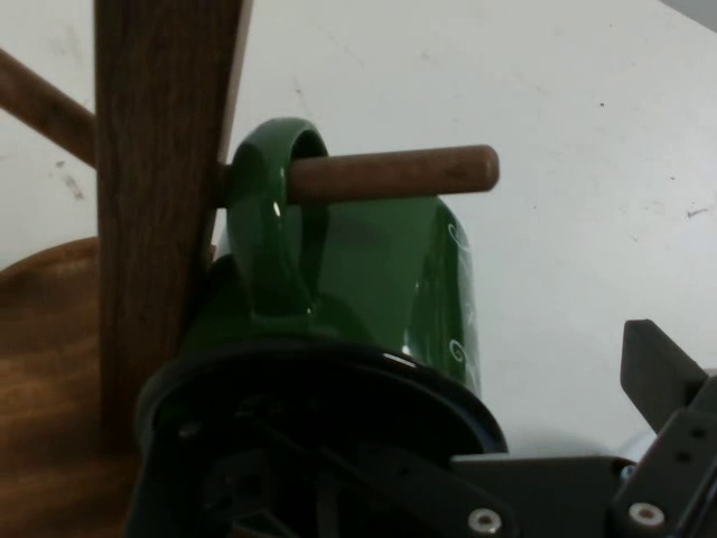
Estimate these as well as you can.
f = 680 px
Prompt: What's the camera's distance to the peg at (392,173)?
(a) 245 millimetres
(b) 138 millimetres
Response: b

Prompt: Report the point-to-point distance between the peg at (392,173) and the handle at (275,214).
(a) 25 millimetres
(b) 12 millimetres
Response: a

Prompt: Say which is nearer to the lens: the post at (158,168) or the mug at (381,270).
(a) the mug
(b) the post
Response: b

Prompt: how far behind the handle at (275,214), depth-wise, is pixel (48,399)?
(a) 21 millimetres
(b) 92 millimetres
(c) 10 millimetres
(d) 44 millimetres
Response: b

